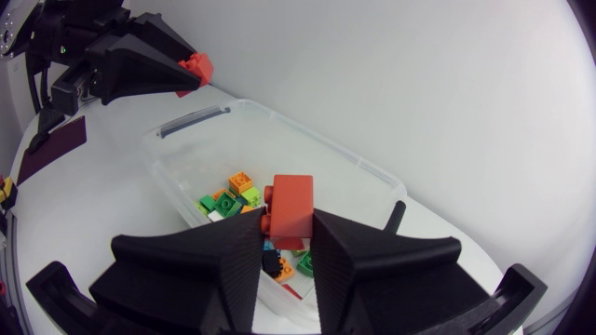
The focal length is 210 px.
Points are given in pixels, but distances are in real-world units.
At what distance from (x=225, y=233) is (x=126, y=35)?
15.2 centimetres

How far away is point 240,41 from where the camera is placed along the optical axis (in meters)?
0.643

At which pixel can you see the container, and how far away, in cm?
(307, 140), 28.2 cm

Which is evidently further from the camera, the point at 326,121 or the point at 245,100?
the point at 326,121

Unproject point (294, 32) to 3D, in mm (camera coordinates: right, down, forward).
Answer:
(14, -341, 508)

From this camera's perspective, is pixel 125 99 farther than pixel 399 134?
Yes

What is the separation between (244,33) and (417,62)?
543 mm

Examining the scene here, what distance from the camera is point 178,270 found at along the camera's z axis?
0.036 meters

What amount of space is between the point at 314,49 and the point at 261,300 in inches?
21.63

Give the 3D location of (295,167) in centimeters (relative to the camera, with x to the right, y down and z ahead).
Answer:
(0.9, 1.5, 31.2)

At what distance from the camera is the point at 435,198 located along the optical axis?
1.442ft

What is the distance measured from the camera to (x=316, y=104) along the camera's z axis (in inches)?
22.46

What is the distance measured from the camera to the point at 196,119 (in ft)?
0.914

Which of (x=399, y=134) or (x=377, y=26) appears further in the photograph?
(x=399, y=134)

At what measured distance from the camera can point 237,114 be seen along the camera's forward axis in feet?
1.087

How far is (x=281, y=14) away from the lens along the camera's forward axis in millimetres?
503

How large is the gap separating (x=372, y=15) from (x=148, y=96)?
826 millimetres

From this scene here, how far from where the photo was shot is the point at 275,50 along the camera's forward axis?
576 mm
